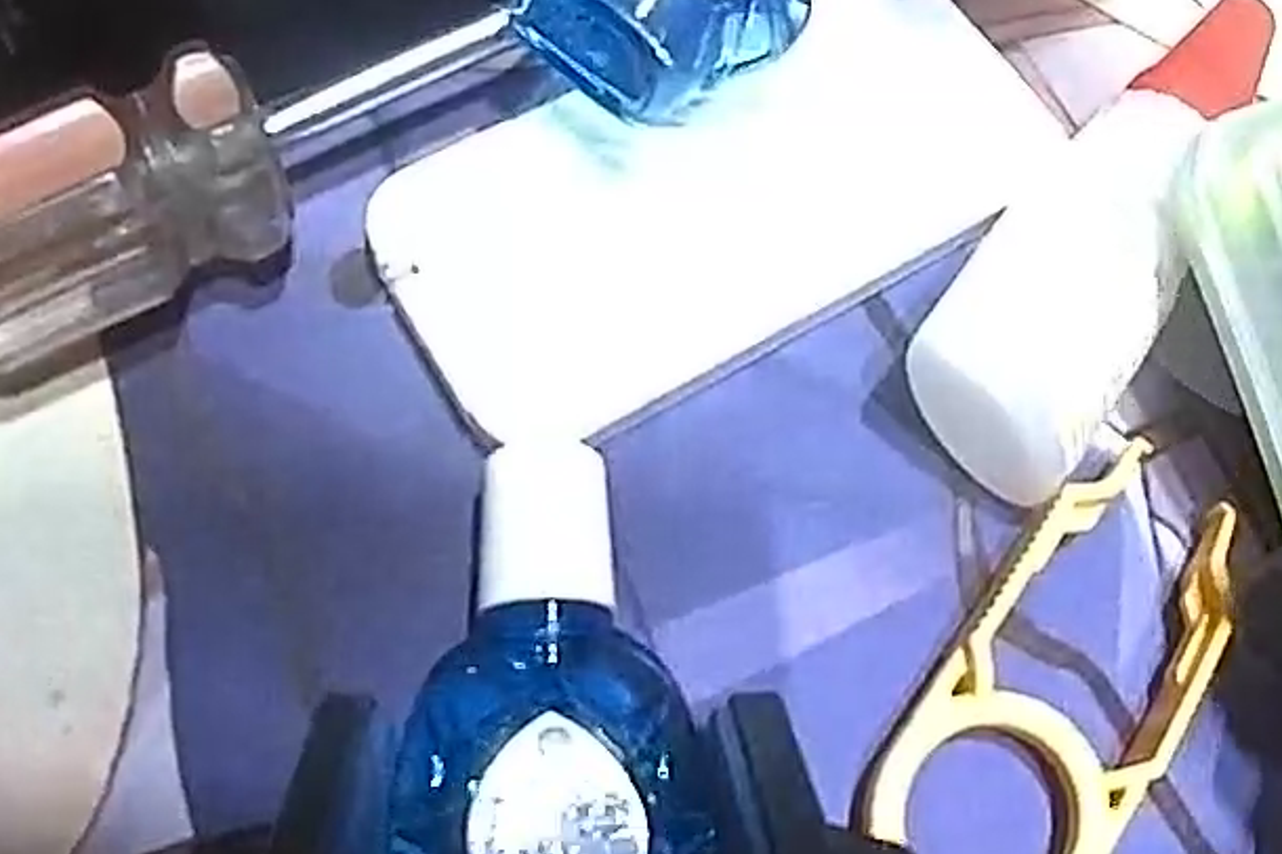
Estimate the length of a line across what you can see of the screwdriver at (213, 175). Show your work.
Actual size ≈ 2.4 cm
Edge pixels: (161, 70), (258, 264)
Apparent size = √((258 - 161)² + (264 - 70)²) = 217 px
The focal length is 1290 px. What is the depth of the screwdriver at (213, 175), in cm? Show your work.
Distance = focal length · actual size / apparent size = 1290 · 2.4 / 217 = 14.3 cm
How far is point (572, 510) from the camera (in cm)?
13.3
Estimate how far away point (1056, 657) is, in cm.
13.6
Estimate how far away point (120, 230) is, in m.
0.132
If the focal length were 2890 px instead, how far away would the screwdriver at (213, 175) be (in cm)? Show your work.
Distance = focal length · actual size / apparent size = 2890 · 2.4 / 217 = 32.0 cm
